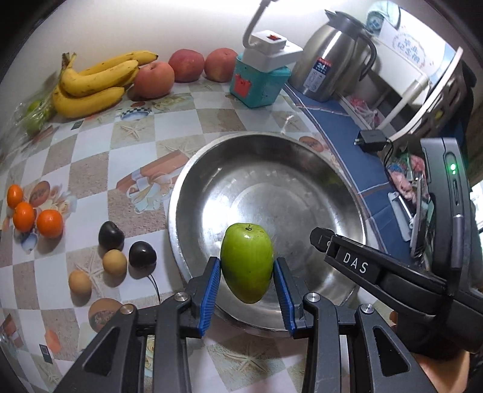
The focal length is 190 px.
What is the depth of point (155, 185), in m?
0.189
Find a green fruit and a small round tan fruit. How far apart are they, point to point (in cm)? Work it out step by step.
Green fruit: pixel (247, 250), depth ≈ 10.3 cm
Small round tan fruit: pixel (114, 262), depth ≈ 13.0 cm
Gap in the image plane ≈ 11.8 cm
Depth gap = 13.0 - 10.3 = 2.7 cm
Distance = sqrt(gap in the image plane^2 + depth gap^2) = sqrt(11.8^2 + 2.7^2) = 12.1 cm
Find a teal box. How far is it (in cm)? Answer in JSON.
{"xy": [255, 88], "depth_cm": 25.2}
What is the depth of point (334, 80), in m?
0.341
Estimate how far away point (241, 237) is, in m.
0.106
